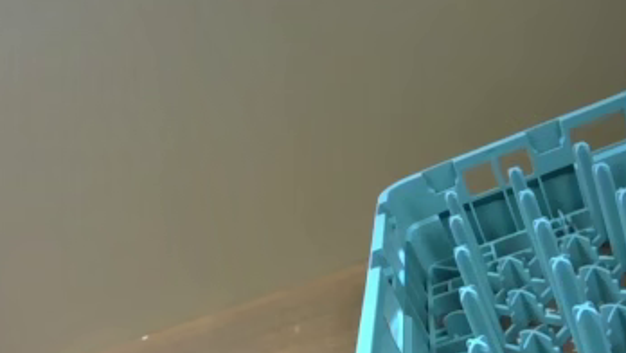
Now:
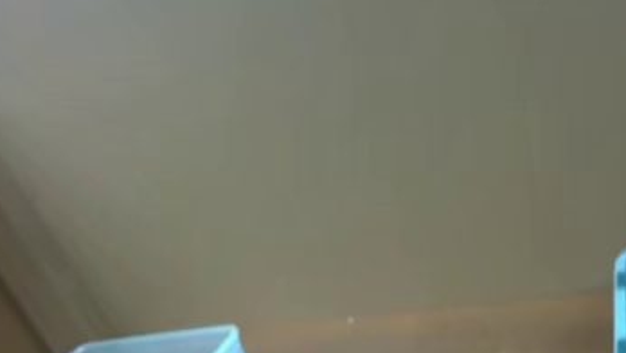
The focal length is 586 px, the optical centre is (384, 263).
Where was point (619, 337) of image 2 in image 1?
[374, 250]
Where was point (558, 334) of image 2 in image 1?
[350, 295]
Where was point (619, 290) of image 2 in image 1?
[379, 216]
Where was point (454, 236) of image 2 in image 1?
[235, 220]
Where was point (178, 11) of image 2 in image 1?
out of view
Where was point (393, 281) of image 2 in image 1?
[182, 284]
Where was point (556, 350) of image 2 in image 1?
[347, 309]
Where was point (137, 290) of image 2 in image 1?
out of view
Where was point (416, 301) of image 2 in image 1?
[211, 301]
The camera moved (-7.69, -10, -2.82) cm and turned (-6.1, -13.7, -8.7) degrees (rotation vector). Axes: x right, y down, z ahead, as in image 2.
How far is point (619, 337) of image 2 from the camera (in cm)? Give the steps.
Match in image 1: (374, 250)
Lens distortion: small
With the camera's turn undone = (374, 250) rotated by (6.1, 13.7, 8.7) degrees = (523, 195)
Parallax in y = 195 - 337 = -142 px
Pixels from centre = 195 - 263 = -68 px
Depth = (focal length · move down - pixels from centre · move ahead) / parallax = (586 · (-10) - (-68) · (-2.82)) / (-142) = (-5860 - 191.76) / (-142) = -6051.76 / (-142) = 42.6 cm
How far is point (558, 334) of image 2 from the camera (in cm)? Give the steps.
Match in image 1: (350, 295)
Lens distortion: small
With the camera's turn undone = (350, 295) rotated by (6.1, 13.7, 8.7) degrees = (491, 238)
Parallax in y = 238 - 334 = -96 px
Pixels from centre = 238 - 263 = -25 px
Depth = (focal length · move down - pixels from centre · move ahead) / parallax = (586 · (-10) - (-25) · (-2.82)) / (-96) = (-5860 - 70.5) / (-96) = -5930.5 / (-96) = 61.8 cm
